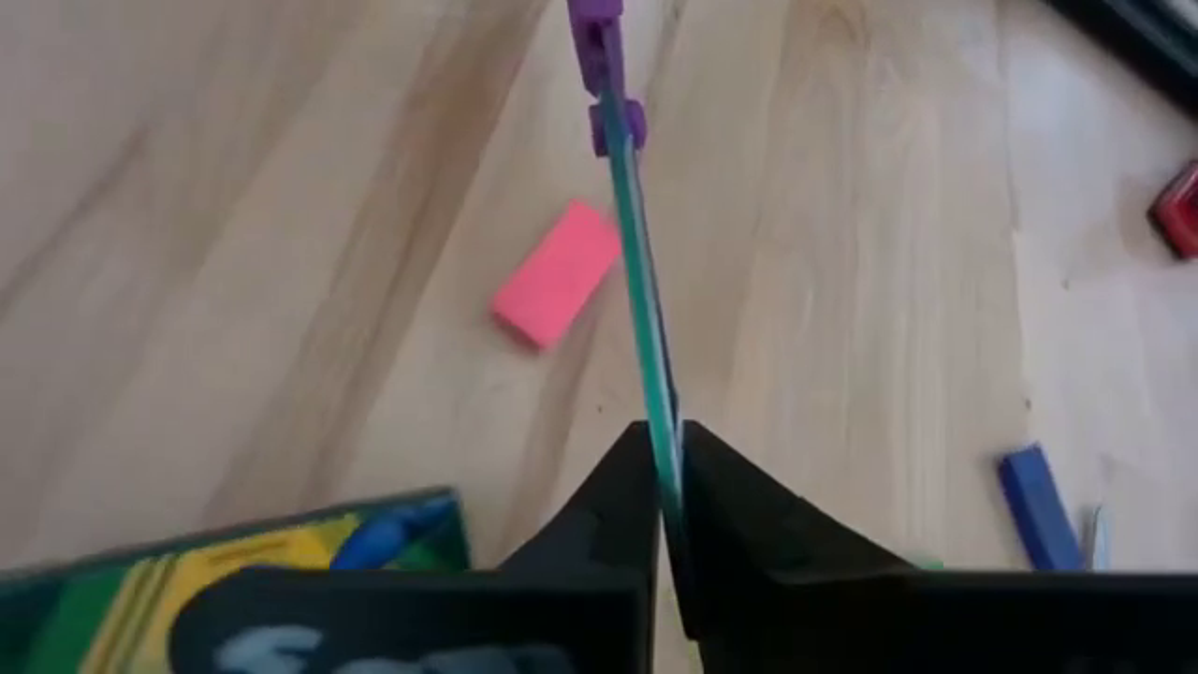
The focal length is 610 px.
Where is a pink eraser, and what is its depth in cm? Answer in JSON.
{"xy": [543, 296], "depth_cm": 16.3}
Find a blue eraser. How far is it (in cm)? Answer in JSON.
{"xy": [1024, 476], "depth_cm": 22.1}
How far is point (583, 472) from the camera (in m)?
0.158
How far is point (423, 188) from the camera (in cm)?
16.5
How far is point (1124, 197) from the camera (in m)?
0.349
